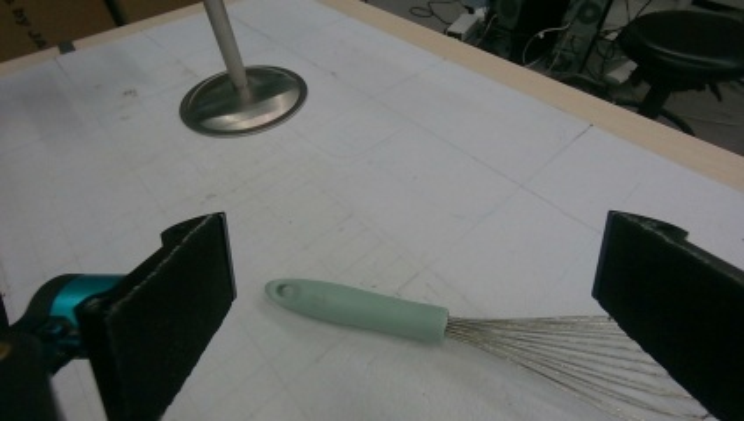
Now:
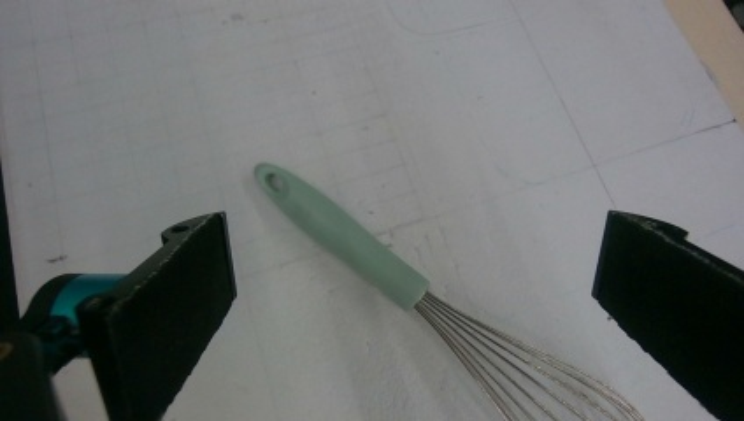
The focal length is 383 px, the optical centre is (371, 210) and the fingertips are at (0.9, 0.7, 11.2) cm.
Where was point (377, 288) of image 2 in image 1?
[409, 341]
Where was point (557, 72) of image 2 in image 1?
[459, 142]
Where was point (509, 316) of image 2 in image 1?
[530, 313]
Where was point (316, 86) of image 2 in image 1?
[290, 217]
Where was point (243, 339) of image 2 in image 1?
out of view
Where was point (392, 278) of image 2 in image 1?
[415, 318]
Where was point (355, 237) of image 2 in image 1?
[370, 301]
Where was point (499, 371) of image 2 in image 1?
[552, 359]
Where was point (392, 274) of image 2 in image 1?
[414, 316]
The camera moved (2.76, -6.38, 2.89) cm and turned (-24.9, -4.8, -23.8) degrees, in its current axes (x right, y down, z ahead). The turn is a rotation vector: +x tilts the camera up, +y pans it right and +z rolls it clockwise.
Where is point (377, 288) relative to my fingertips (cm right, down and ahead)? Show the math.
In image 1: (409, 341)
Lens distortion: small
Without the rotation = (409, 341) rotated by (24.9, 4.8, 23.8) degrees = (418, 185)
Parallax in y = 185 − 288 = -103 px
Pixels from centre = 185 − 210 = -25 px
Depth = (focal length × move down − pixels from centre × move ahead) ÷ parallax = (383 × (-6.38) − (-25) × 2.89) ÷ (-103) = (-2443.54 − (-72.25)) ÷ (-103) = -2371.29 ÷ (-103) = 23.0 cm
Right of the camera = (x − centre x) × depth ÷ focal length = (377 − 371) × 23.0 ÷ 383 = 0.4 cm
Down from the camera = (y − centre y) × depth ÷ focal length = (288 − 210) × 23.0 ÷ 383 = 4.7 cm
Offset = (right, down, depth) − fingertips = (0.4, 4.7, 23.0) − (0.9, 0.7, 11.2) = (-0.5, 4.0, 11.8) cm
Between the fingers? no
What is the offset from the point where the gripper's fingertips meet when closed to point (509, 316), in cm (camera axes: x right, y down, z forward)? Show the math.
In image 1: (530, 313)
Lens distortion: small
Without the rotation = (530, 313) rotated by (24.9, 4.8, 23.8) degrees = (538, 210)
Parallax in y = 210 − 316 = -106 px
Pixels from centre = 210 − 210 = 0 px
Depth = (focal length × move down − pixels from centre × move ahead) ÷ parallax = (383 × (-6.38) − 0 × 2.89) ÷ (-106) = (-2443.54 − 0) ÷ (-106) = -2443.54 ÷ (-106) = 23.1 cm
Right of the camera ≈ 8.4 cm
Down from the camera ≈ 6.5 cm
Offset = (right, down, depth) − fingertips = (8.4, 6.5, 23.1) − (0.9, 0.7, 11.2) = (7.5, 5.8, 11.9) cm
Between the fingers? no
